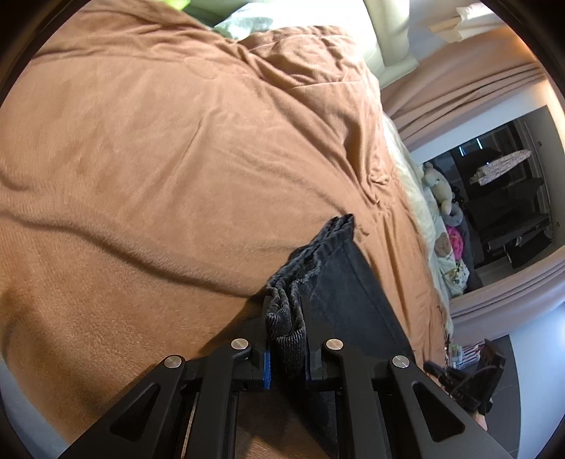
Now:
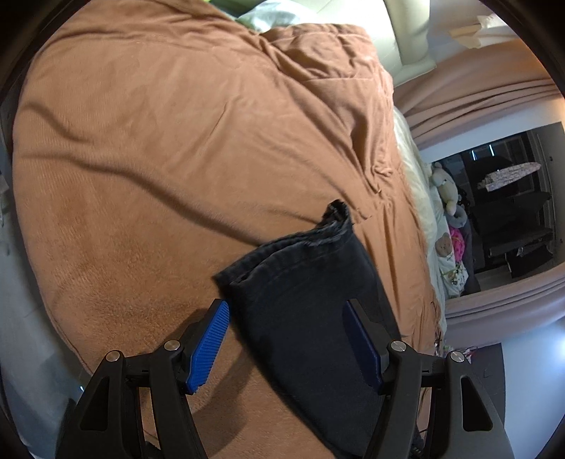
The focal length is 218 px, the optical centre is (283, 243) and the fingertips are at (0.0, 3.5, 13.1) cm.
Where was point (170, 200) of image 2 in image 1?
[129, 258]
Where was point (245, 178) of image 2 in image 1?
[229, 211]
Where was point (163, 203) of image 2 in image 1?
[122, 263]
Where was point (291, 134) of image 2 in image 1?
[280, 149]
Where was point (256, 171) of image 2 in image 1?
[242, 199]
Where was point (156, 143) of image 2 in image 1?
[111, 179]
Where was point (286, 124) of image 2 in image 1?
[273, 138]
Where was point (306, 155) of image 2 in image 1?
[299, 173]
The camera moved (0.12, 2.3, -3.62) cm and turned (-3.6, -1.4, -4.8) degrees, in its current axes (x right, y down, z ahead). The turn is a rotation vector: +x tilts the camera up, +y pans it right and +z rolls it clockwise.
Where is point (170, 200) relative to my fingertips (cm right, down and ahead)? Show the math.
Same point in image 1: (129, 258)
Lens distortion: too large to triangulate
Depth by eye ≈ 12.3 cm
Right of the camera ≈ -7.2 cm
Down from the camera ≈ -2.8 cm
From the fingertips = (right, down, depth) − fingertips = (-7.2, -2.8, 12.3) − (0.0, 3.5, 13.1) = (-7.2, -6.3, -0.8) cm
Would the fingertips close on that exact spot? no
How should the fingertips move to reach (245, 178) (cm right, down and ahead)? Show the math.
Same point in image 1: (229, 211)
Lens distortion: too large to triangulate
Depth by eye ≈ 18.9 cm
Right of the camera ≈ -3.5 cm
Down from the camera ≈ -5.9 cm
From the fingertips = (right, down, depth) − fingertips = (-3.5, -5.9, 18.9) − (0.0, 3.5, 13.1) = (-3.5, -9.4, 5.8) cm
Would the fingertips close on that exact spot? no
